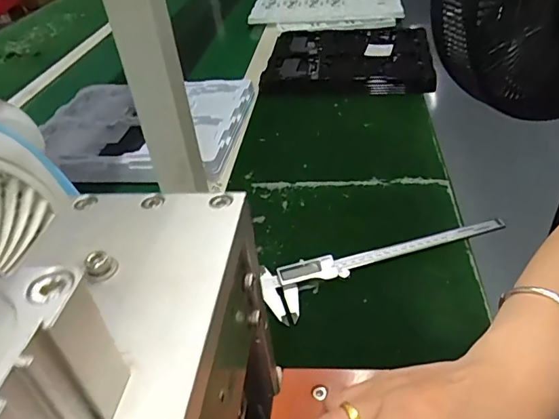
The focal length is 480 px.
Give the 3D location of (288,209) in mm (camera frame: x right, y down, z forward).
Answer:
(12, 0, 594)

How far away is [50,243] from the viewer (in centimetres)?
19.3

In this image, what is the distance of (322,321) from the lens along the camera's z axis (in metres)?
0.46

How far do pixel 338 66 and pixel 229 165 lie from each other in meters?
0.34

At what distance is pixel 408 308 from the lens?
0.46 m

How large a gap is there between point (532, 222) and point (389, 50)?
48.3cm

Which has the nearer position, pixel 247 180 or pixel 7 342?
pixel 7 342

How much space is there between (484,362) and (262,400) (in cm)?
12.4

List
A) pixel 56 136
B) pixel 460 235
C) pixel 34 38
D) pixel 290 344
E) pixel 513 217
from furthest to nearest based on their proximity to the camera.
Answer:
1. pixel 34 38
2. pixel 513 217
3. pixel 56 136
4. pixel 460 235
5. pixel 290 344

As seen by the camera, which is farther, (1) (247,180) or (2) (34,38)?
(2) (34,38)

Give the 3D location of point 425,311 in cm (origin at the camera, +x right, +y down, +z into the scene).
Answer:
(14.2, 9.9, 45.5)

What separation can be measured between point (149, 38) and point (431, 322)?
36.2 centimetres

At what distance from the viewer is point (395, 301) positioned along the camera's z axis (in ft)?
1.54

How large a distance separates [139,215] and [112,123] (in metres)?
0.61

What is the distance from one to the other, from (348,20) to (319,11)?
95 millimetres

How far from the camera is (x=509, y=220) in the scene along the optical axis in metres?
1.01

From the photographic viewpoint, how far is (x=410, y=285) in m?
0.48

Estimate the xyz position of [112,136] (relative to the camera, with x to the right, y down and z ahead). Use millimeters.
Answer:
(-251, -110, 741)

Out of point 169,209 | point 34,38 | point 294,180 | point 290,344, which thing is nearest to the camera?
point 169,209

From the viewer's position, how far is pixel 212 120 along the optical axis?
0.74m

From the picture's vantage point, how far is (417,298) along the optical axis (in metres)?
0.47

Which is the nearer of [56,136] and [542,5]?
[542,5]

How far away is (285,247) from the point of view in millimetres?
546
